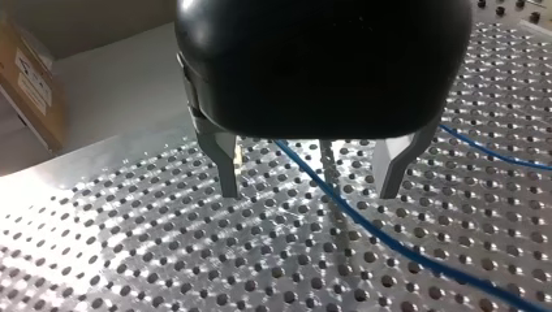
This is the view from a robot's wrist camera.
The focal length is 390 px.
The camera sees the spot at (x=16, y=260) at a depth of 315 millimetres.
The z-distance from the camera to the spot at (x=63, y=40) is 2161 millimetres.
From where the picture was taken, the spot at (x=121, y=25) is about 2240 millimetres away.
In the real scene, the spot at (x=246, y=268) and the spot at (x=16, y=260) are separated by 191 millimetres, point to point.
